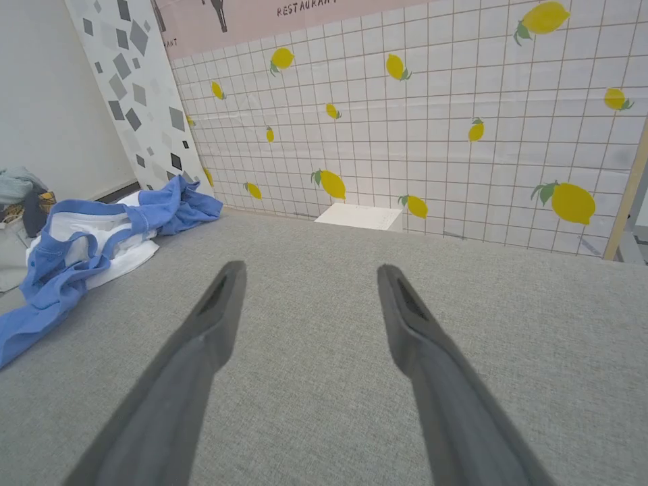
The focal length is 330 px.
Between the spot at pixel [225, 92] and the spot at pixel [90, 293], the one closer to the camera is the spot at pixel [90, 293].
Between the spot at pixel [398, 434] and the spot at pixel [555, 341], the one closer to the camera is the spot at pixel [398, 434].
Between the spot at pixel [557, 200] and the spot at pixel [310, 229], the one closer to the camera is the spot at pixel [310, 229].
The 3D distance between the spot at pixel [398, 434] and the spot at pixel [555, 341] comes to 13.4 cm.
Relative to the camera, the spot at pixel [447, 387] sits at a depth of 6.9 cm.
